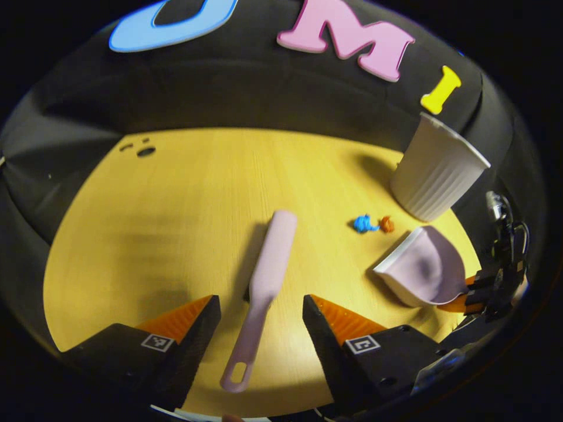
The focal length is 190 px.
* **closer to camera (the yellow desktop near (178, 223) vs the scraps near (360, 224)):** The yellow desktop.
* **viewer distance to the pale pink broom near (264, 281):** 16 centimeters.
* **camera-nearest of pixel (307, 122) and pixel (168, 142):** Pixel (168, 142).
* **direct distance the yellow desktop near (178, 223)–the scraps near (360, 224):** 29 centimeters.
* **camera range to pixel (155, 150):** 34 centimeters.
